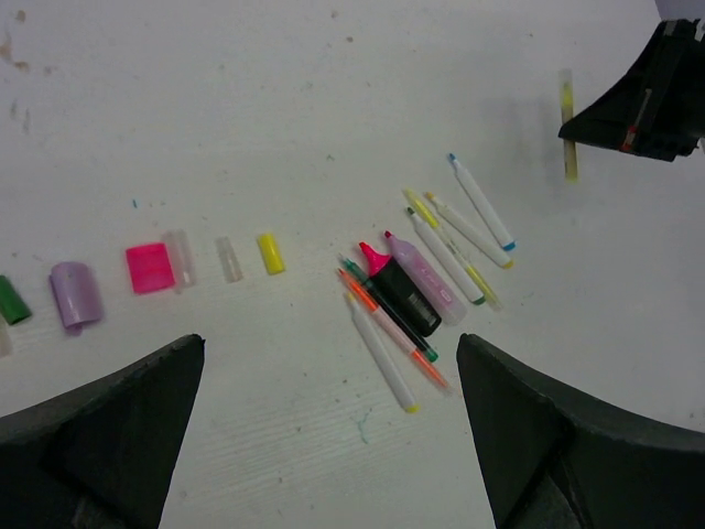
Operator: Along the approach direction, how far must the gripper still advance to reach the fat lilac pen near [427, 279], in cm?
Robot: The fat lilac pen near [427, 279] is 15.9cm ahead.
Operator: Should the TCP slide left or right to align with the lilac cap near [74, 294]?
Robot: Easy: left.
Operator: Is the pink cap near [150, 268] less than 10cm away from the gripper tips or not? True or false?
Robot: false
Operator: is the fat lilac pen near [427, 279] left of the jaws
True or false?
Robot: false
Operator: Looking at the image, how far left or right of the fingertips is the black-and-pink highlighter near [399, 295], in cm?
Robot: Around 4.2cm right.
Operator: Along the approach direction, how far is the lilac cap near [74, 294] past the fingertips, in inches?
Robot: 3.3in along the approach axis.
